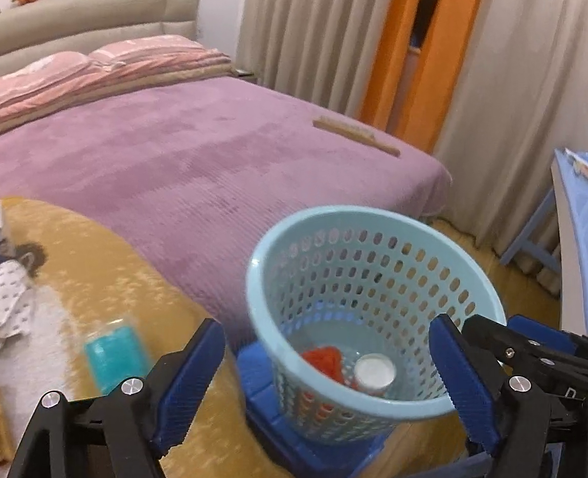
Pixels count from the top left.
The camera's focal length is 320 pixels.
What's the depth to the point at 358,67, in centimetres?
It's about 167.7 centimetres away.

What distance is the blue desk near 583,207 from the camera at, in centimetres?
Roughly 53.7 centimetres from the viewpoint.

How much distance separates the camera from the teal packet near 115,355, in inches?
The teal packet near 115,355 sits about 5.8 inches away.

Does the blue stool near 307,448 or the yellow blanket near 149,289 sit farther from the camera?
The blue stool, I'd say.

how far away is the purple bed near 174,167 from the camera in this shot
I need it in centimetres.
It's about 75.0 centimetres away.

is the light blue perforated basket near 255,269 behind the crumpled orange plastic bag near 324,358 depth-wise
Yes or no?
No.

